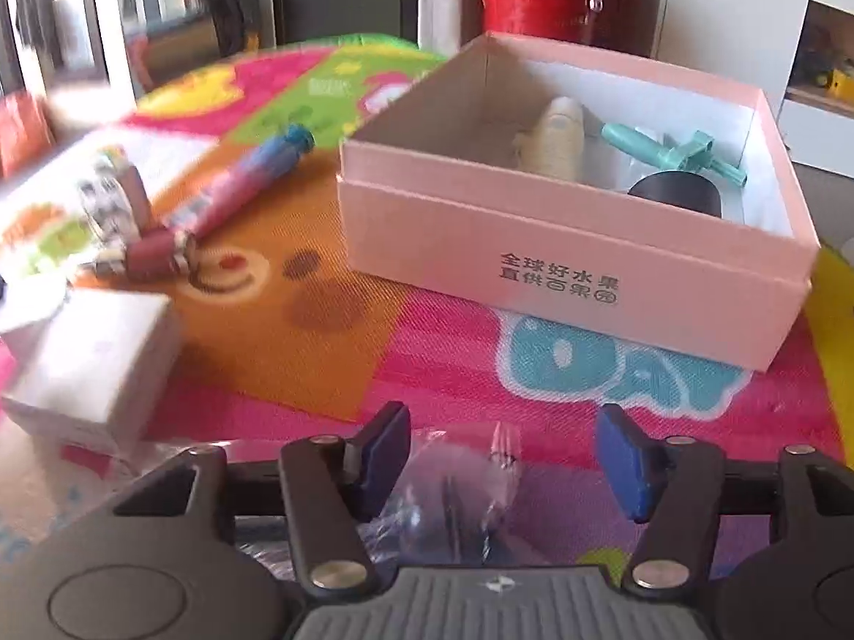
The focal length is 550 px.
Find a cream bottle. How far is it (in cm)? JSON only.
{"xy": [556, 136], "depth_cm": 33.1}
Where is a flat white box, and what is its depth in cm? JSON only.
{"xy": [91, 370], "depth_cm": 16.7}
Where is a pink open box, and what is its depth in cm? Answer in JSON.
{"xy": [567, 231], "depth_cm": 21.2}
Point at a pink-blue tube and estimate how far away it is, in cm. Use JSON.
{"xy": [245, 187], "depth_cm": 29.7}
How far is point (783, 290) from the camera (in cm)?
19.5
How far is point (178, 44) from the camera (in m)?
1.224
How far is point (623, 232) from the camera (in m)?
0.207
